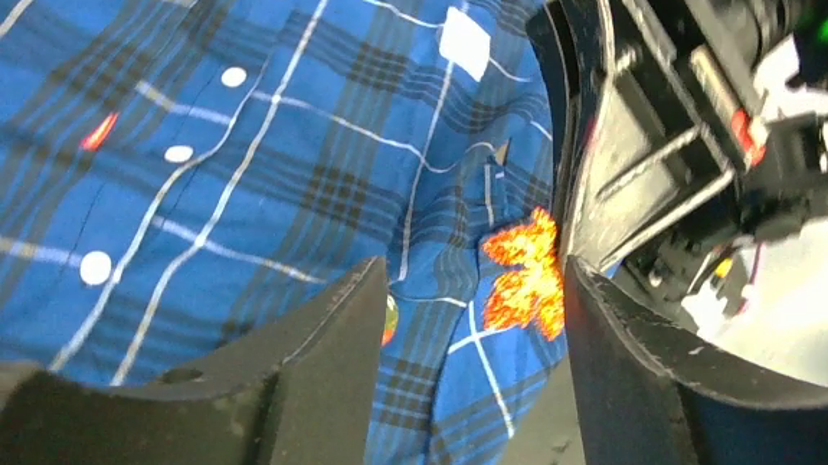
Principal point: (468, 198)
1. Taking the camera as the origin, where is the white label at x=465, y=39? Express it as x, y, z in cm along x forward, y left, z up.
(45.4, 0.2, 12.8)
